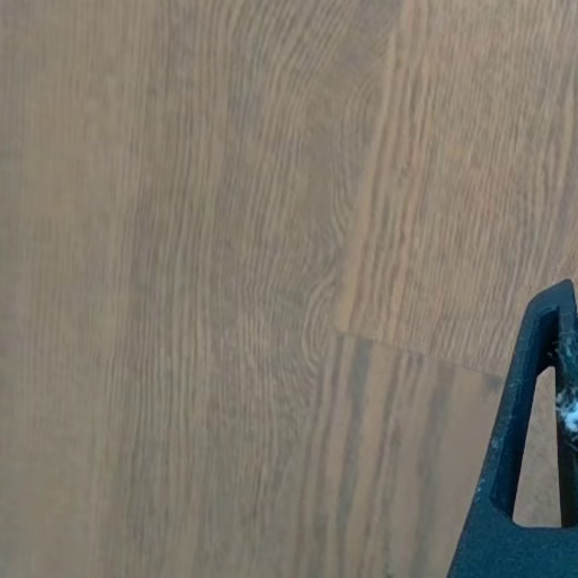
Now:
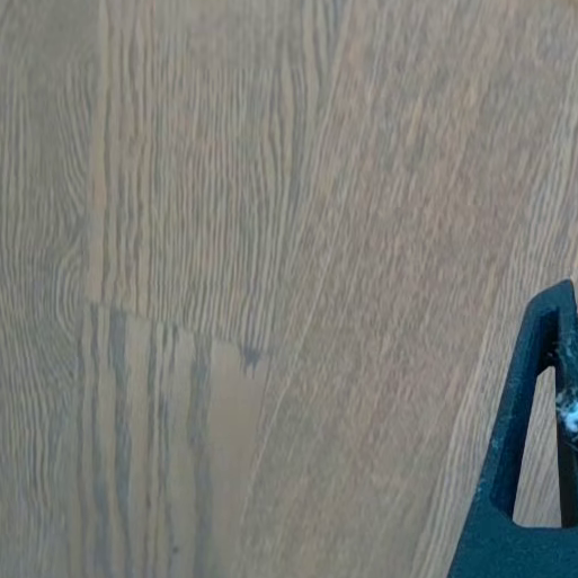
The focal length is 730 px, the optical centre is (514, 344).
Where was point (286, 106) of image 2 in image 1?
[565, 138]
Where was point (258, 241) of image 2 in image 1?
[518, 271]
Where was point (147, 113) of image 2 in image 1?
[422, 145]
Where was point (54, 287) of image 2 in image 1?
[303, 318]
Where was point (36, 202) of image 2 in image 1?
[297, 233]
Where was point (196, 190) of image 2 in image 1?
[462, 221]
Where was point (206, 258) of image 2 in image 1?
[462, 288]
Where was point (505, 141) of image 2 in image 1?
out of view
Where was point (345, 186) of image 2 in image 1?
out of view
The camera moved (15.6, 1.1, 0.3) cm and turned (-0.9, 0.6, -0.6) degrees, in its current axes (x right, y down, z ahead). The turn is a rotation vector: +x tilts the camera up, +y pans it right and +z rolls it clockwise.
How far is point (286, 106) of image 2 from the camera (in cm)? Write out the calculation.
Match in image 1: (565, 138)
Lens distortion: small
With the camera's turn undone = (565, 138) rotated by (0.9, -0.6, 0.6) degrees = (560, 126)
Parallax in x = 560 - 286 = 274 px
Pixels from centre = 560 - 514 = 46 px
Depth = (focal length * move right - pixels from centre * move ahead) / parallax = (730 * 15.6 - 46 * 0.3) / 274 = (11388 - 13.8) / 274 = 11374.2 / 274 = 41.5 cm
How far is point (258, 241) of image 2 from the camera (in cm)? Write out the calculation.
Match in image 1: (518, 271)
Lens distortion: small
With the camera's turn undone = (518, 271) rotated by (0.9, -0.6, 0.6) degrees = (511, 259)
Parallax in x = 511 - 258 = 253 px
Pixels from centre = 511 - 514 = -3 px
Depth = (focal length * move right - pixels from centre * move ahead) / parallax = (730 * 15.6 - (-3) * 0.3) / 253 = (11388 - (-0.9)) / 253 = 11388.9 / 253 = 45.0 cm
